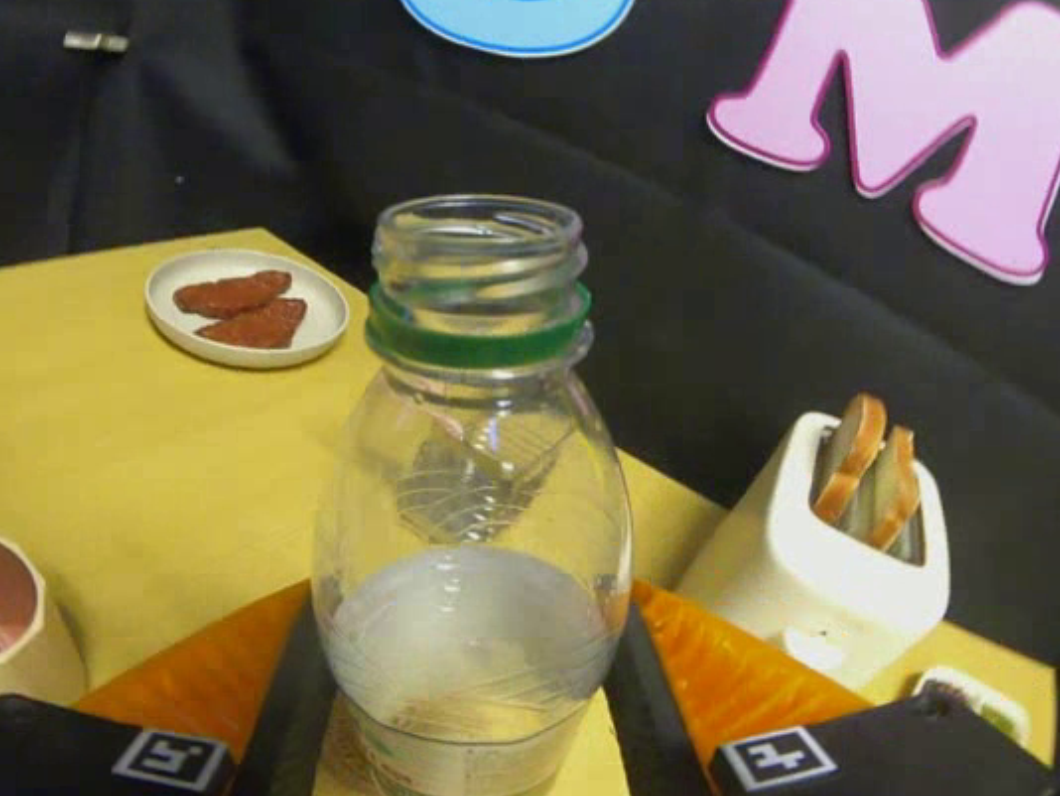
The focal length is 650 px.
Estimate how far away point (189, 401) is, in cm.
47.5
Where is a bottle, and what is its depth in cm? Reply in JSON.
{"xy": [473, 505], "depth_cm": 9.5}
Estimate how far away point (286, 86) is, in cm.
74.9
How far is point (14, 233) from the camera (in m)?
0.870
